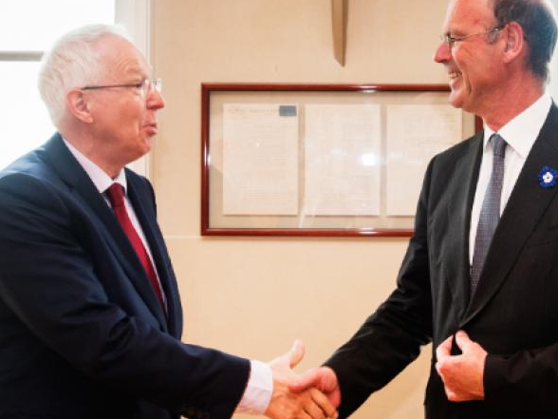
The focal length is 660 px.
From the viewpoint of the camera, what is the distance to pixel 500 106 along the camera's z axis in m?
1.45

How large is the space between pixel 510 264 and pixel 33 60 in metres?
1.98

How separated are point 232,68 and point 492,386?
1.52m

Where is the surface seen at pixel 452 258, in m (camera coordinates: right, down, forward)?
(0.36, 0.10, 1.35)

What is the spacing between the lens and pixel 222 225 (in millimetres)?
2274

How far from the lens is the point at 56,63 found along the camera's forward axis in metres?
1.53

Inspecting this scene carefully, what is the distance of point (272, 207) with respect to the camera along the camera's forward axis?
2.27m

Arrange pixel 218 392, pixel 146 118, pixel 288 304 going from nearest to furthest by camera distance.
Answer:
pixel 218 392 → pixel 146 118 → pixel 288 304

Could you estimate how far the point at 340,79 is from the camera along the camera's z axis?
90.1 inches

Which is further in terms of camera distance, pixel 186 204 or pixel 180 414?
pixel 186 204

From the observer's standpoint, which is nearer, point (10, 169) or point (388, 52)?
point (10, 169)

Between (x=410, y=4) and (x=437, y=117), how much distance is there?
0.40m

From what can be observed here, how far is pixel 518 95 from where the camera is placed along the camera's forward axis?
1.43 metres

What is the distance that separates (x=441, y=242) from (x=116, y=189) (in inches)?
29.8

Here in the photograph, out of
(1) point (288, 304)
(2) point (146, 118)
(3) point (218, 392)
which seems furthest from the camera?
(1) point (288, 304)

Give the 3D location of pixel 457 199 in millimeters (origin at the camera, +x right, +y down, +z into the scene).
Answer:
(394, -21, 1423)

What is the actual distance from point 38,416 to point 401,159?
145cm

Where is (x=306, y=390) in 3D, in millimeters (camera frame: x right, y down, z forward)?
(67, 445, 1586)

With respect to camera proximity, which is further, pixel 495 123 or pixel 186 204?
pixel 186 204

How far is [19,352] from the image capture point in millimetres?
1307

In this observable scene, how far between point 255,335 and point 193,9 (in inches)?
44.9

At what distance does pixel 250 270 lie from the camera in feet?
7.40

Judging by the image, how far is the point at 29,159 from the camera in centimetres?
144
